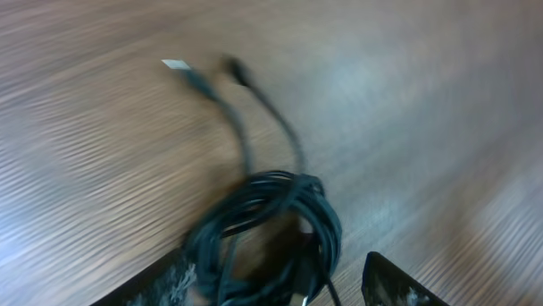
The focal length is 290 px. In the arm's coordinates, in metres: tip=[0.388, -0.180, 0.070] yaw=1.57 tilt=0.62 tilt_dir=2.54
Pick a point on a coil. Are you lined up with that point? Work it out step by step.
Coil: at (271, 227)
Spot straight below the gripper: (228, 225)
Gap right in the image: about 0.030 m
Gap up in the image: about -0.005 m
Image right, in the arm's axes = (cos(yaw), sin(yaw)) = (cos(1.57), sin(1.57)) = (0.001, 1.000)
Image up, in the arm's axes = (-sin(yaw), cos(yaw)) = (-1.000, 0.001)
Move = gap right * image right + gap up * image up = 0.030 * (0.001, 1.000) + (-0.005) * (-1.000, 0.001) = (0.005, 0.030) m
Target = tip + move = (0.388, -0.180) + (0.005, 0.030) = (0.393, -0.150) m
Length of the move = sqrt(0.005^2 + 0.030^2) = 0.030 m
Lined up (within 0.02 m)? 0.030 >= 0.02, so no
